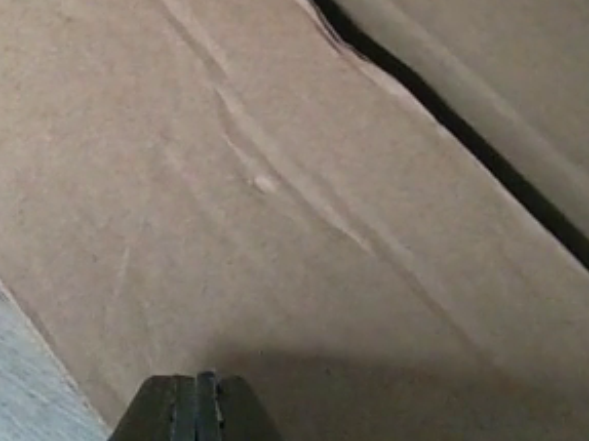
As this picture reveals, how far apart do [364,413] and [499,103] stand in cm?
6.9

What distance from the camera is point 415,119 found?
0.365 ft

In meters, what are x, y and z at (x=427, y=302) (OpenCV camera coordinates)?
(0.016, 0.010, 0.106)

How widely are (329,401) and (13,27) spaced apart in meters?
0.066

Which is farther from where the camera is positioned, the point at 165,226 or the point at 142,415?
the point at 165,226

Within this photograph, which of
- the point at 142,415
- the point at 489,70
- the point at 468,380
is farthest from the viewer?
the point at 489,70

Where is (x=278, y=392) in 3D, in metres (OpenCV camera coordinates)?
(-0.002, 0.021, 0.101)

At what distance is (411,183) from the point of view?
109mm

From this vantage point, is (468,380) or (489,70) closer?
(468,380)

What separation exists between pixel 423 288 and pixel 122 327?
3.8 cm

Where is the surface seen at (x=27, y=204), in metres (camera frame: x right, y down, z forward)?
(-0.035, -0.002, 0.103)

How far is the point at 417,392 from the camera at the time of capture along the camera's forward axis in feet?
0.335

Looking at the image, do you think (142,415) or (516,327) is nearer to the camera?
(142,415)

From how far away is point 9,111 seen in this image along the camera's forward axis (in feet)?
0.345

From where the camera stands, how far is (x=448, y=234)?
108 mm

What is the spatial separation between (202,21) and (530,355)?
6.1 centimetres

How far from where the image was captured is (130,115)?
10.7 cm

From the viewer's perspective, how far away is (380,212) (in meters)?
0.108

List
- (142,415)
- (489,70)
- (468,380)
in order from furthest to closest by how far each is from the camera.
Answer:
(489,70), (468,380), (142,415)

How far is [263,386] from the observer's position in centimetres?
10.1

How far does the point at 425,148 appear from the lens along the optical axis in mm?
111

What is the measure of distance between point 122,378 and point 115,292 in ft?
0.035

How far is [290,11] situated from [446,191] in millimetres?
33
